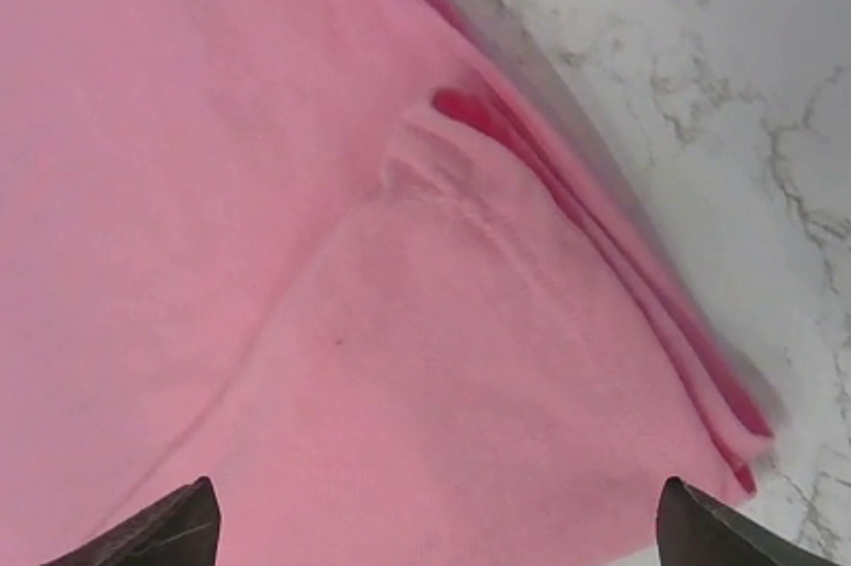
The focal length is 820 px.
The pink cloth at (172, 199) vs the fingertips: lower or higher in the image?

higher

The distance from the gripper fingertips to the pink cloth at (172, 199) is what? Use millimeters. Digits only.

187

